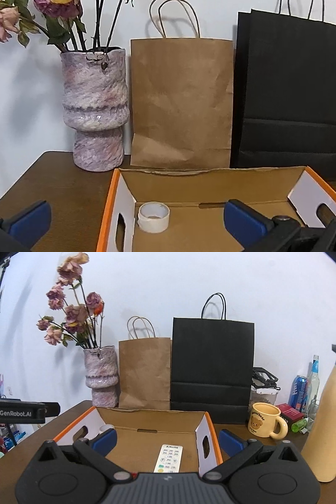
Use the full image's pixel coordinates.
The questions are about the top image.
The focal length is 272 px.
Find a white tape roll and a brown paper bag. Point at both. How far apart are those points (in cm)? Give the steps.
White tape roll: at (153, 217), depth ≈ 37.4 cm
Brown paper bag: at (180, 103), depth ≈ 52.5 cm
Gap in the image plane ≈ 19.1 cm
Depth gap = 52.5 - 37.4 = 15.1 cm
Straight-line distance = sqrt(gap in the image plane^2 + depth gap^2) = sqrt(19.1^2 + 15.1^2) = 24.3 cm
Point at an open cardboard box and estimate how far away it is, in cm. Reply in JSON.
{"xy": [212, 174], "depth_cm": 41.6}
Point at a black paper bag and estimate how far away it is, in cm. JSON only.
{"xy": [295, 89], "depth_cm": 44.3}
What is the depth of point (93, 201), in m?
0.453
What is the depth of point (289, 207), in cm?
41.2
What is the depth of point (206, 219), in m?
0.401
